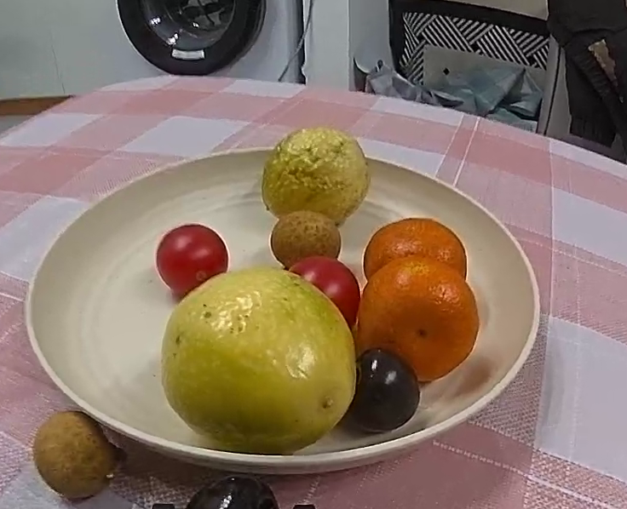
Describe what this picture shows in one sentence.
A pale round plate holds two yellow-green fruits, two oranges, two small red fruits, a brown fruit and a dark one, with another brown fruit and a dark object beside it.

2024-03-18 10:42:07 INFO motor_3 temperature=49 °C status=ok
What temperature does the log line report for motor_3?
The log reports a temperature of 49 °C for motor_3.

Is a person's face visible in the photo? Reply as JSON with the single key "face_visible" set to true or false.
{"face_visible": false}

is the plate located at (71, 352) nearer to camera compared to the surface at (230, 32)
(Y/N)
Y

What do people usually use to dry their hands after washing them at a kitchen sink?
A towel

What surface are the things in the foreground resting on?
A table with a pink and white checked cloth

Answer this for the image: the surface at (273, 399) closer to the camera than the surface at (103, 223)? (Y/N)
Y

